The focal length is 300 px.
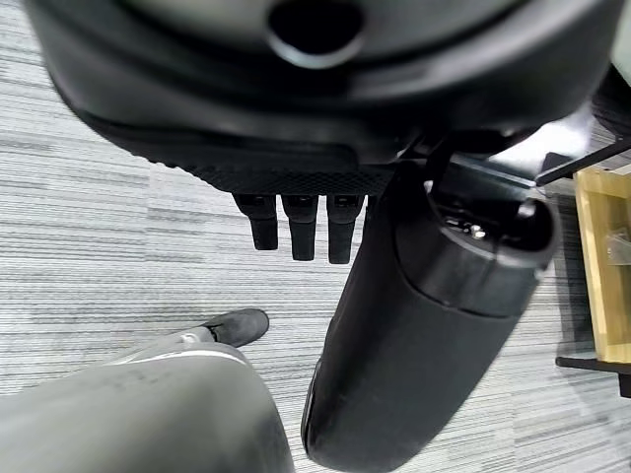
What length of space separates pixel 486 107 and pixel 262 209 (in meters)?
0.106

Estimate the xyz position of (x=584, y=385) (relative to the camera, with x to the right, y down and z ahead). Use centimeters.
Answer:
(68.6, 37.0, 80.6)

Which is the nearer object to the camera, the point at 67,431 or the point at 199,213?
the point at 67,431

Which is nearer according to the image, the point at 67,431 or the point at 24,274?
the point at 67,431

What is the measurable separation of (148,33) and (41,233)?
655mm

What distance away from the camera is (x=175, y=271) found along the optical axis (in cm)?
54.7

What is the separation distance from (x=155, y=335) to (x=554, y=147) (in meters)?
0.611

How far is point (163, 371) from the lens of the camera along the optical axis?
0.135 metres

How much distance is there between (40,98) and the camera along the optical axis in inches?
20.70

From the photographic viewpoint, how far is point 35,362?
18.80 inches

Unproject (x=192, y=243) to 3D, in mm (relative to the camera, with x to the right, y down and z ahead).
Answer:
(-255, -9, 559)

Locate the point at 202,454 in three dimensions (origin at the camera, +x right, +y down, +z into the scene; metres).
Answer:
(-0.045, 0.073, 0.106)

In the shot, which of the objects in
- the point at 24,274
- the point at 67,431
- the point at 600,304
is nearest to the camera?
the point at 67,431

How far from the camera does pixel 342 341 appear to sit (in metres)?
0.069

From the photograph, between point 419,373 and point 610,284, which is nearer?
point 419,373

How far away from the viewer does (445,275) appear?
5.0 cm

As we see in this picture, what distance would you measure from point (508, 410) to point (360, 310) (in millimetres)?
852

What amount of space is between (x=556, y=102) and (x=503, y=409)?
85.9cm

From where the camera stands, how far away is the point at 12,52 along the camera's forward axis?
52.0cm

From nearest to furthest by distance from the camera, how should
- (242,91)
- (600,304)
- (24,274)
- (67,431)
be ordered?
(242,91) < (67,431) < (24,274) < (600,304)

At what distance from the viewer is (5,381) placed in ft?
1.515

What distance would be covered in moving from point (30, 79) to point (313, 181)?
0.747 metres

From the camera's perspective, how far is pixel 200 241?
0.563m
